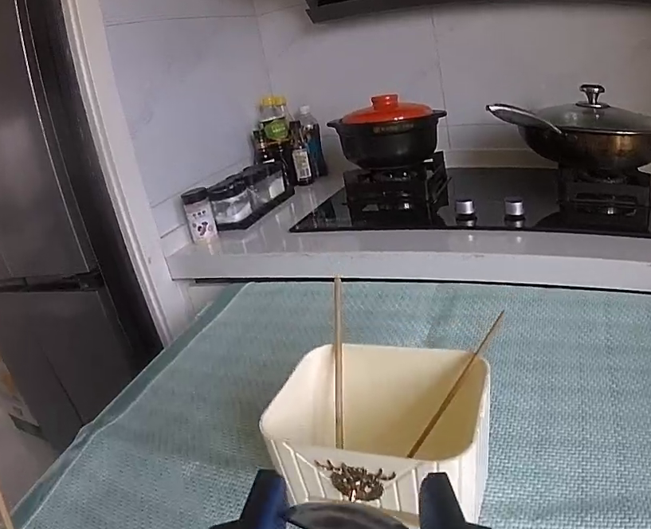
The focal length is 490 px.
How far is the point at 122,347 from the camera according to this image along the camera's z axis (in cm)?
109.7

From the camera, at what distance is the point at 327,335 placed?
0.698m

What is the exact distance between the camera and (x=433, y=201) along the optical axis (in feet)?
3.222

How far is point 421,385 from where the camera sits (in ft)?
1.348

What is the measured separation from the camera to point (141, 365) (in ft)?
3.588

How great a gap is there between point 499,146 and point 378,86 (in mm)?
351

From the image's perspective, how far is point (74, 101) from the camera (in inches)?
32.56

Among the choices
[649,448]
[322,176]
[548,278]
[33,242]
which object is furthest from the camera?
[322,176]

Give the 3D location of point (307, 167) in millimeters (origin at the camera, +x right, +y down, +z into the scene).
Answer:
(-48, -262, 1304)

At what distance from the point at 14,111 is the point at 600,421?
1.234 meters

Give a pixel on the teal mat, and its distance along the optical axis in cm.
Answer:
(598,440), 41.4 cm

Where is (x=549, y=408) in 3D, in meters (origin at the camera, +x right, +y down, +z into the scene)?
(0.244, 0.149, 0.476)

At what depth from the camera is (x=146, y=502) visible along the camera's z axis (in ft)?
1.501

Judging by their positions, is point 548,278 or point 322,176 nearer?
point 548,278

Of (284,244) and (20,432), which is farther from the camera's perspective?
(20,432)

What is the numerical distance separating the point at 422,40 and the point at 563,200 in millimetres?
582

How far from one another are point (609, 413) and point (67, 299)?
1.179m

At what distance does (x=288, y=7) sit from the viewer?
4.088 ft
